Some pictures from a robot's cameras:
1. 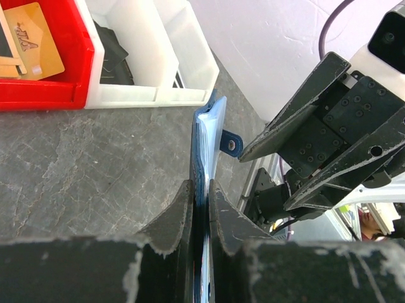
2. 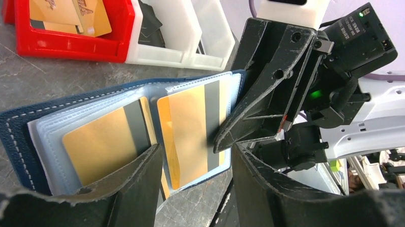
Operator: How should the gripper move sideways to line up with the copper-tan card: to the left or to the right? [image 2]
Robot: Left
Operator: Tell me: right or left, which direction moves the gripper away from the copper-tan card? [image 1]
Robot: Right
